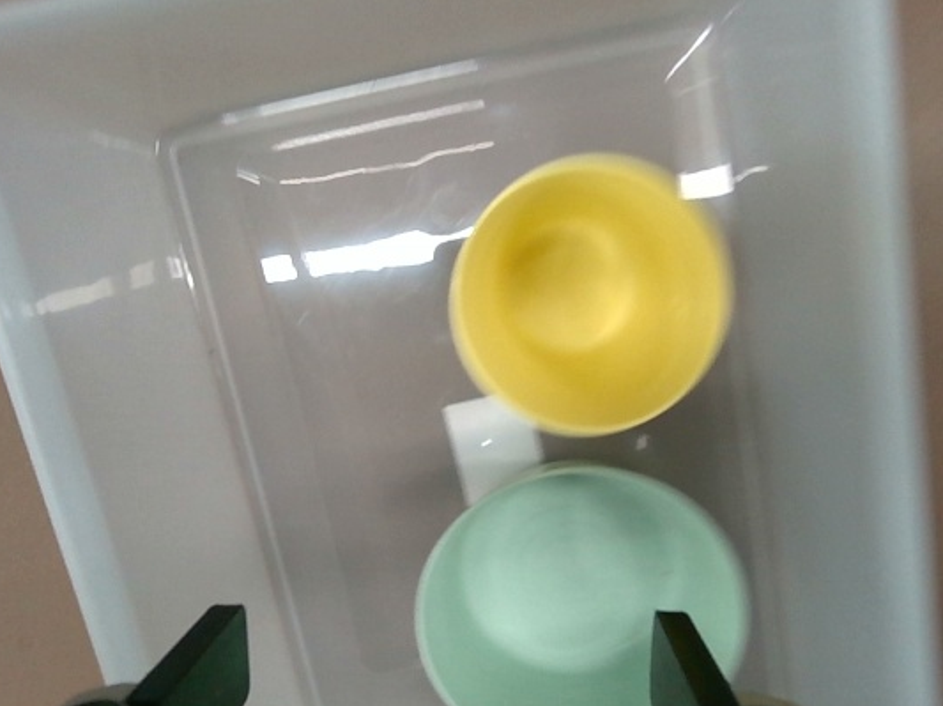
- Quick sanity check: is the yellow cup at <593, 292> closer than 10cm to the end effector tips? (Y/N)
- N
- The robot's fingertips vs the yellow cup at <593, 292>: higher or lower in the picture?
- lower
